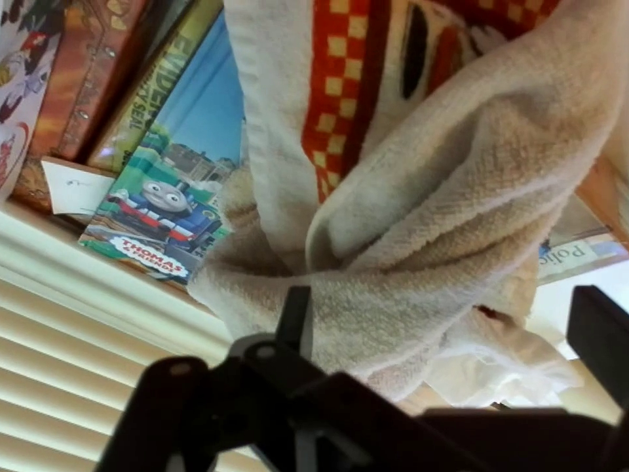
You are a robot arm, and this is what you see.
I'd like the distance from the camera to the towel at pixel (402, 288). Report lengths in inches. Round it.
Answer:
6 inches, roughly.
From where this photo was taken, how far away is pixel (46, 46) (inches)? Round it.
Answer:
Depth: 9 inches.
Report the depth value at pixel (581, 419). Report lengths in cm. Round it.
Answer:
Around 9 centimeters.
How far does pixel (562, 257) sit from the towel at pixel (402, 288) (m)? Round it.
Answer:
~0.14 meters
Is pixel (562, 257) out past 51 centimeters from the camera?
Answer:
no
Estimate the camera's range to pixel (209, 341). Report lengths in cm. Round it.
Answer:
45 centimeters or so.
